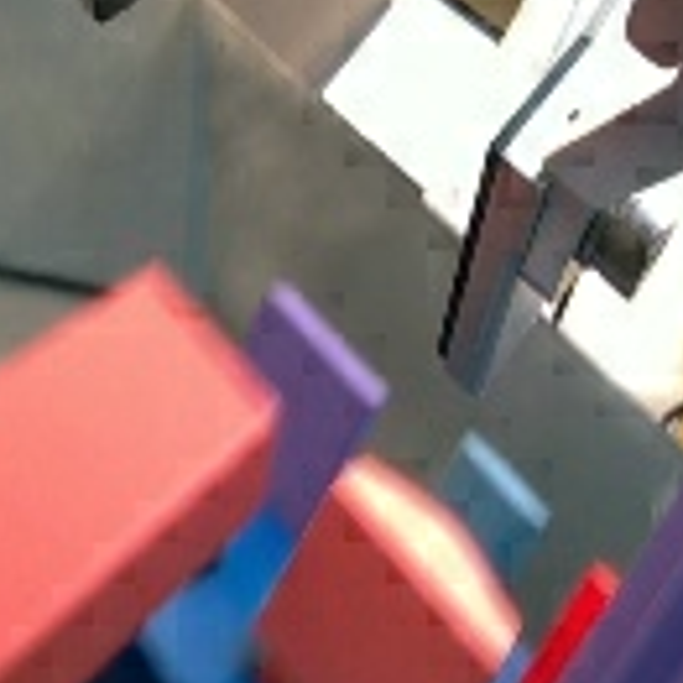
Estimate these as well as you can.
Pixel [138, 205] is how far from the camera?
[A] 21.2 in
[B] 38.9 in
[A] 21.2 in
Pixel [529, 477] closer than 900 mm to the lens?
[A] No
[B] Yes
[B] Yes
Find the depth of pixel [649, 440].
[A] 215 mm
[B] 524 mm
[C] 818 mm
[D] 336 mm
[B] 524 mm
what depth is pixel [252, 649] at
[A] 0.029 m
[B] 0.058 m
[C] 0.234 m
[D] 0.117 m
[C] 0.234 m
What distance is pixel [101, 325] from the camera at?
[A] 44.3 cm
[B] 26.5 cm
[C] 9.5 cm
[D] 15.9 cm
[D] 15.9 cm
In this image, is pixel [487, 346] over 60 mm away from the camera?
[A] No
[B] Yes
[B] Yes
